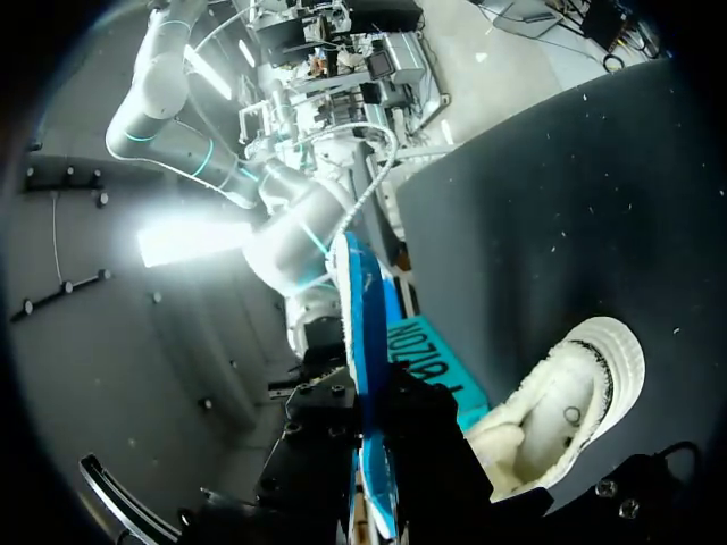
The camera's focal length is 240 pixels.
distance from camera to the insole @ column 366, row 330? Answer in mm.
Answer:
85
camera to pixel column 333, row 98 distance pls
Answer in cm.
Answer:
302.6
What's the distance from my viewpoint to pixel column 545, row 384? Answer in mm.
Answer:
122
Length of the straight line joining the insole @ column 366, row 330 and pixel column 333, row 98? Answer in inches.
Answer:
165.2
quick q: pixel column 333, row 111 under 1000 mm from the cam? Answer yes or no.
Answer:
No
